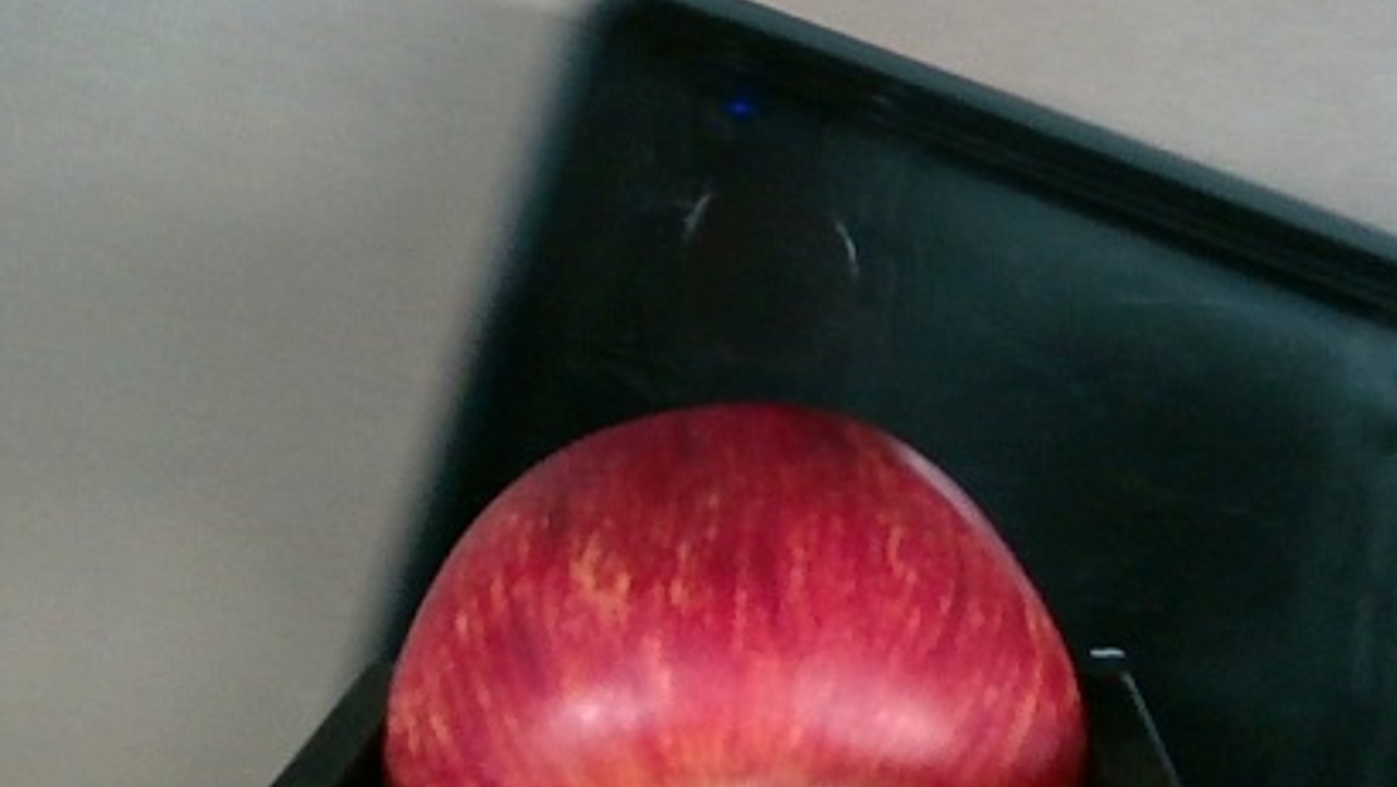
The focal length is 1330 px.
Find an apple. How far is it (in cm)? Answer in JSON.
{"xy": [737, 710], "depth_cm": 12.1}
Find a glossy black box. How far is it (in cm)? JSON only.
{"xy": [1368, 519], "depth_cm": 32.8}
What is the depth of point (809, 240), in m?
0.31
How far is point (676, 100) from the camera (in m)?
0.31
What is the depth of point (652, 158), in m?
0.31
